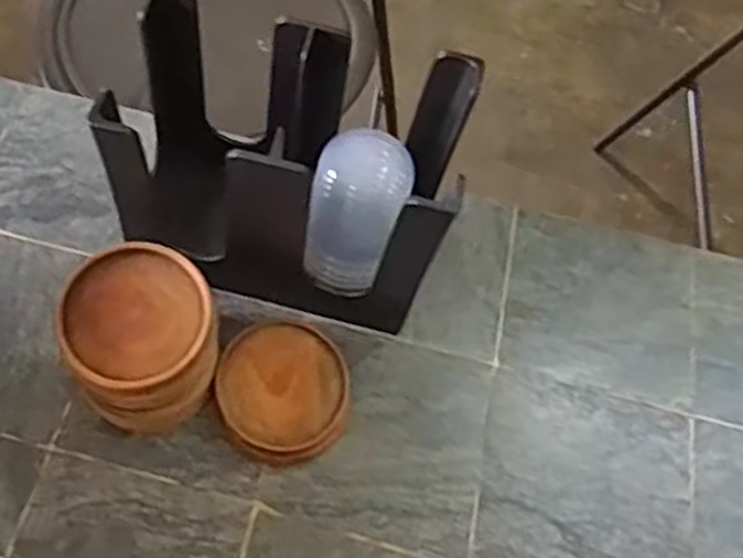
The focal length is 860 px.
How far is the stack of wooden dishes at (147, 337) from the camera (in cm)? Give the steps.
Edge pixels: (137, 242), (137, 433)
Real size ≈ 13.2 cm
Size in pixels = 433 − 242 = 191 px
Distance from the camera = focal length × real size ÷ size in pixels = 860 × 13.2 ÷ 191 = 59.4 cm
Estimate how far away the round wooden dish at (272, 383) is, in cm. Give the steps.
Edge pixels: (281, 321), (281, 463)
Real size ≈ 10.2 cm
Size in pixels = 463 − 321 = 142 px
Distance from the camera = focal length × real size ÷ size in pixels = 860 × 10.2 ÷ 142 = 61.8 cm
